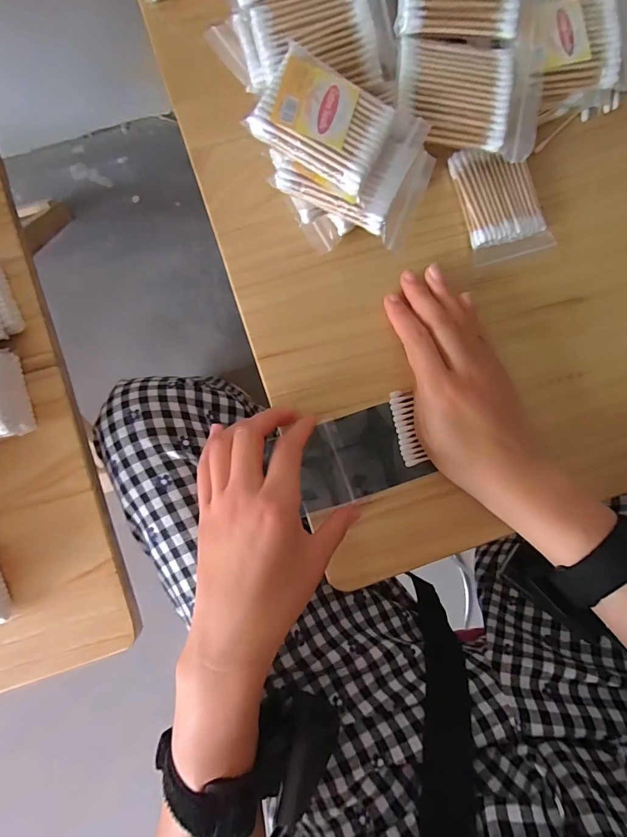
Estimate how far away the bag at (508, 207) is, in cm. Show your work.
Endpoints: (465, 150), (497, 262)
Real span ≈ 9.0 cm
Apparent span = √((497 − 465)² + (262 − 150)²) = 116 px
Focal length ≈ 400 px
Distance from the camera = focal length × real span ÷ apparent span = 400 × 9.0 ÷ 116 = 31.0 cm
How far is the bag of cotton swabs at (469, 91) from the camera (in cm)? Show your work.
Endpoints: (397, 99), (540, 99)
Real span ≈ 9.0 cm
Apparent span = 540 − 397 = 143 px
Distance from the camera = focal length × real span ÷ apparent span = 400 × 9.0 ÷ 143 = 25.2 cm
